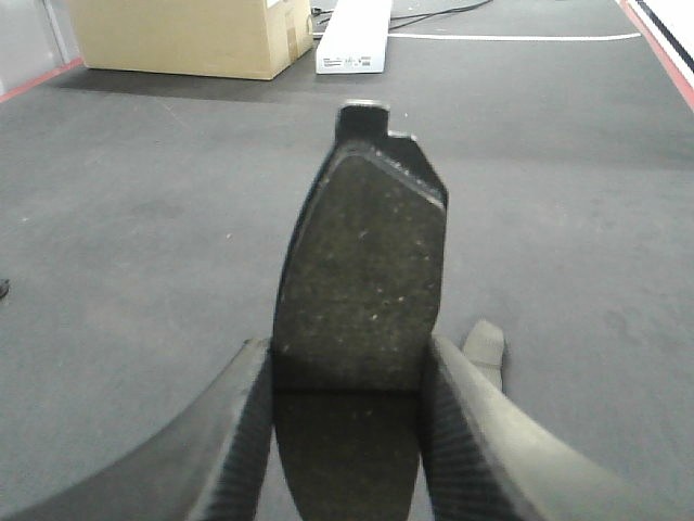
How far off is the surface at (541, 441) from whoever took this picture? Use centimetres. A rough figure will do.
8 cm
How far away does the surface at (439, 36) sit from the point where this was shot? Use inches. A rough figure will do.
51 in
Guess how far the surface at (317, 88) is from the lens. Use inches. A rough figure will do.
41 in
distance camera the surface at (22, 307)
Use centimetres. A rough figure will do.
55 cm
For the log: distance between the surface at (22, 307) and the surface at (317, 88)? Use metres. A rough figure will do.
0.67 m
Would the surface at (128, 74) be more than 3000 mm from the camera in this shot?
no
